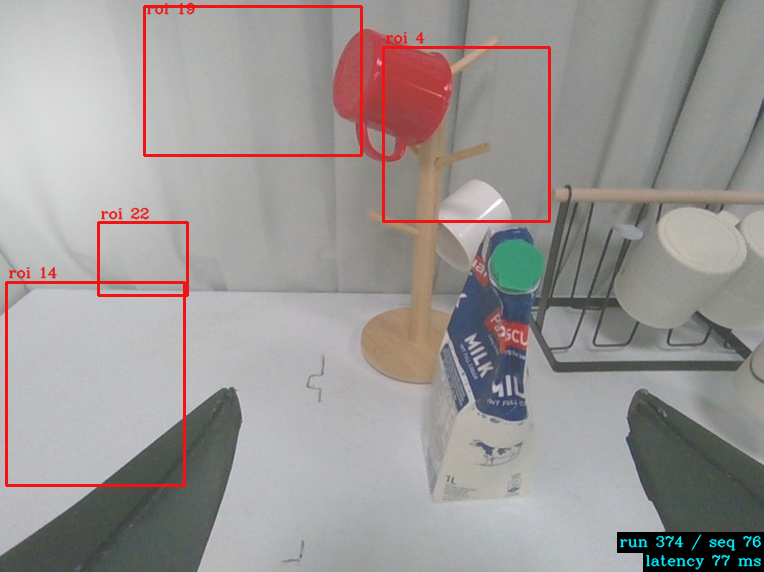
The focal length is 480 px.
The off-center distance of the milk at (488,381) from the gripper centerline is 6 cm right.
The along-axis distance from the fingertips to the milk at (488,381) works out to 16 cm.
